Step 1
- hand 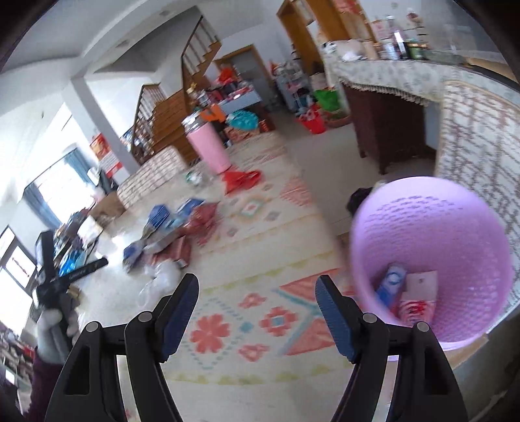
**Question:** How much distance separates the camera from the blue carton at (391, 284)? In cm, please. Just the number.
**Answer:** 27.1

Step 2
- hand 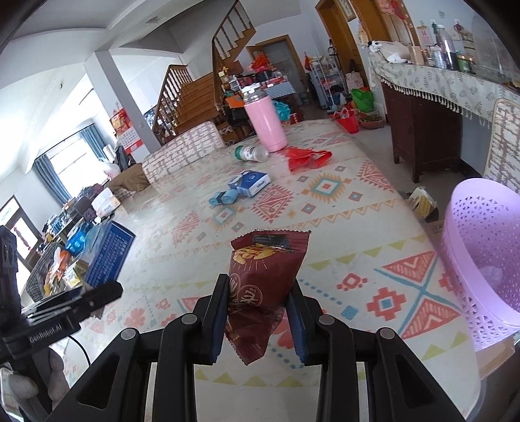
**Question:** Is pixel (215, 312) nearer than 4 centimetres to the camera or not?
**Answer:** No.

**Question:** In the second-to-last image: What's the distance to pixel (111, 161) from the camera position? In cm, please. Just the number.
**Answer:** 233.8

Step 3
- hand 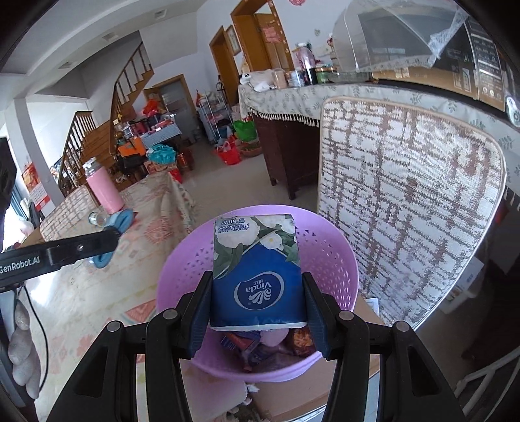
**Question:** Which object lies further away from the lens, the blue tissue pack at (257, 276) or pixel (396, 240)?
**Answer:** pixel (396, 240)

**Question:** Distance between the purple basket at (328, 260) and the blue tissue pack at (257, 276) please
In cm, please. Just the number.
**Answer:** 16.9

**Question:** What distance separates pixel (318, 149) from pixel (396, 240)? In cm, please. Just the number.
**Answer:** 132.7

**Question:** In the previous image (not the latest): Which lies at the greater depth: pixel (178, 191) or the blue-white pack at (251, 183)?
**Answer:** pixel (178, 191)

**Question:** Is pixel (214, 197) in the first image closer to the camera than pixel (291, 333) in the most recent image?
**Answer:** No.

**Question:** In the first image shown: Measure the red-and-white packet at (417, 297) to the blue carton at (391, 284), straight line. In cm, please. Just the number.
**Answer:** 6.0

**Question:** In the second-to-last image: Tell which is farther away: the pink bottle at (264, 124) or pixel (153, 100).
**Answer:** pixel (153, 100)

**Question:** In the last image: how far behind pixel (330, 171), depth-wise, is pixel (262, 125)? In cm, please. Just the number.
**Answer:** 92.9

